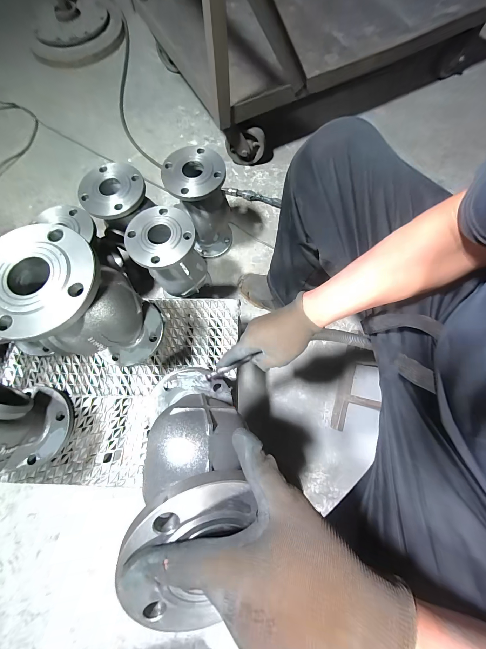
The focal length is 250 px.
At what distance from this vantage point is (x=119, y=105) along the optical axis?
1.03 m

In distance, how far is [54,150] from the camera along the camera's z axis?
97.5 cm

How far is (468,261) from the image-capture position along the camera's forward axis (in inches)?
11.74

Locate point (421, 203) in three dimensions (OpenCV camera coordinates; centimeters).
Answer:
(25.2, -17.1, 35.2)

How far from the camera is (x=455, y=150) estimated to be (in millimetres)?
981

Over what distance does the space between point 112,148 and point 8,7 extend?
902mm

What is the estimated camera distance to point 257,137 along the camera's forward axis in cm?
85.7

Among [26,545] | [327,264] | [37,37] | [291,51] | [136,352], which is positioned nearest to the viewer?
[327,264]

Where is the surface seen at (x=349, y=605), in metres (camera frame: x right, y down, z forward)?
(0.068, 0.180, 0.160)

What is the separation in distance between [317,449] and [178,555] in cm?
57.6

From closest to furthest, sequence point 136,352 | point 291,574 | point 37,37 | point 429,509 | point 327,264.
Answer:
1. point 291,574
2. point 429,509
3. point 327,264
4. point 136,352
5. point 37,37

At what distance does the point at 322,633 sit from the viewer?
16.1 centimetres

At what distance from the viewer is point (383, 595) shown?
0.17 m

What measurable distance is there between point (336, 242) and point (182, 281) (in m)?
0.38

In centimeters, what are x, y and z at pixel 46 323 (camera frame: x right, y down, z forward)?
(-23.1, -0.1, 29.4)

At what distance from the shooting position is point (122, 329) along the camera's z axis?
16.15 inches

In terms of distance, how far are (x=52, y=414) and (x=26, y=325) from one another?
307 millimetres

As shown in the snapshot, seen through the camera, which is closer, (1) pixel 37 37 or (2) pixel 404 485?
(2) pixel 404 485

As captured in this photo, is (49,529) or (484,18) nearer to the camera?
(49,529)

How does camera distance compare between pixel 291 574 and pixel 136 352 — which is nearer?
pixel 291 574

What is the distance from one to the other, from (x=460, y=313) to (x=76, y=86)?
157.5 cm

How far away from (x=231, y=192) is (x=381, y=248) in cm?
71.7

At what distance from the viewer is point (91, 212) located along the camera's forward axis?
0.58 meters
